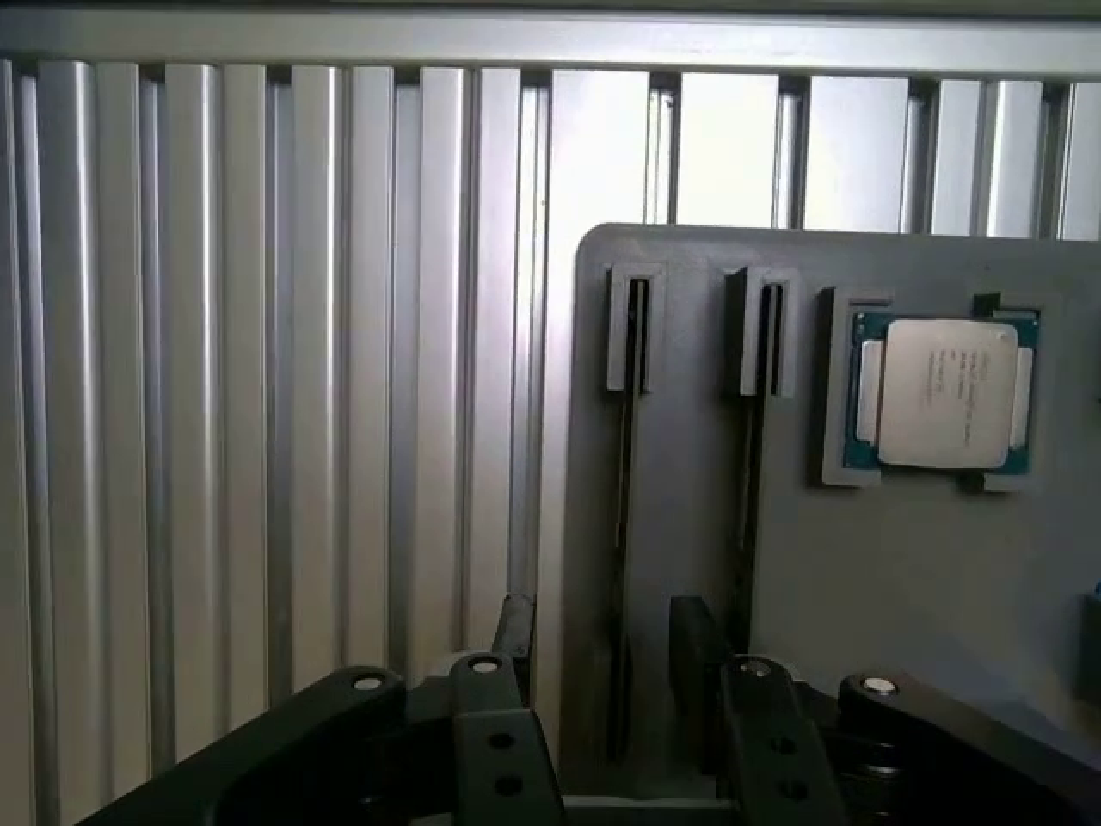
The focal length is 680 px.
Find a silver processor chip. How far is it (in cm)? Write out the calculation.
Position in the image: (950, 369)
Endpoints: (948, 320), (948, 467)
Span in the image = 467 - 320 = 147 px
True span ≈ 4.1 cm
Distance from the camera = focal length · true span / span in the image = 680 · 4.1 / 147 = 19.0 cm
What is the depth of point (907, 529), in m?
0.206
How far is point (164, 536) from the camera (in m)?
0.223
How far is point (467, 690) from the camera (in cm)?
9.9
